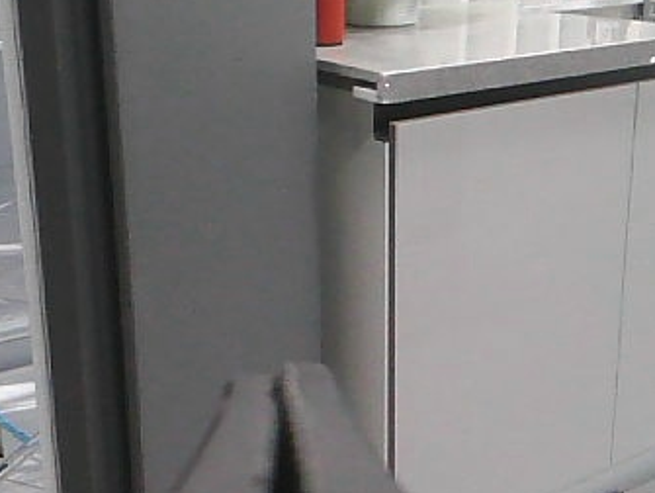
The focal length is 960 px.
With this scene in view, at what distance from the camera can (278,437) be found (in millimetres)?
94

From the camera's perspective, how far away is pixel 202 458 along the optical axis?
9.0 centimetres

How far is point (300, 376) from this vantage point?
0.112 m

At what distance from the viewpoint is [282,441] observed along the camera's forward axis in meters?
0.094
